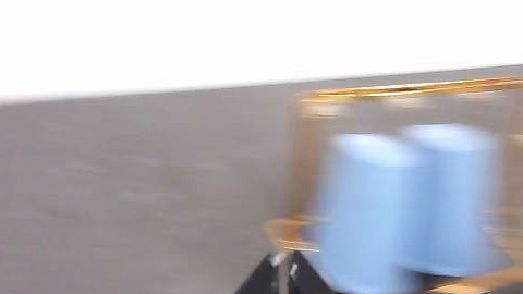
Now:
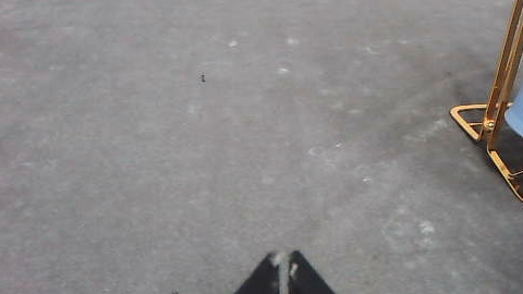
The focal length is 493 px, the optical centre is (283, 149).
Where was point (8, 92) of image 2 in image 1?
out of view
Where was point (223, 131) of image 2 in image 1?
[78, 273]
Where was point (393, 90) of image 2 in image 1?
[231, 210]
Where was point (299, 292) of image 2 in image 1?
on the gripper
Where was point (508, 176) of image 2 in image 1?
out of view
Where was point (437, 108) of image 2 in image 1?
[265, 225]
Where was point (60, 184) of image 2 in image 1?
out of view
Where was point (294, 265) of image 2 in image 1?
on the gripper
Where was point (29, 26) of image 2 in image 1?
out of view
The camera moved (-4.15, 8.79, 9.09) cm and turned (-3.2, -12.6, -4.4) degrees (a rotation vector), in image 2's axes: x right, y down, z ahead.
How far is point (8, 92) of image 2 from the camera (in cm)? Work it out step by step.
Same point in image 1: out of view, so can't triangulate
Estimated depth ≈ 43.3 cm
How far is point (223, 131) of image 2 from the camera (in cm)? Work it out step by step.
Same point in image 1: (78, 273)
Lens distortion: small
With the camera's turn undone = (78, 273) rotated by (3.2, 12.6, 4.4) degrees = (191, 226)
Shift in y = 226 - 131 = 95 px
Pixels from centre = 226 - 149 = 77 px
Depth = (focal length · move down - pixels from centre · move ahead) / shift = (493 · 8.79 - 77 · 9.09) / 95 = (4333.47 - 699.93) / 95 = 3633.54 / 95 = 38.2 cm
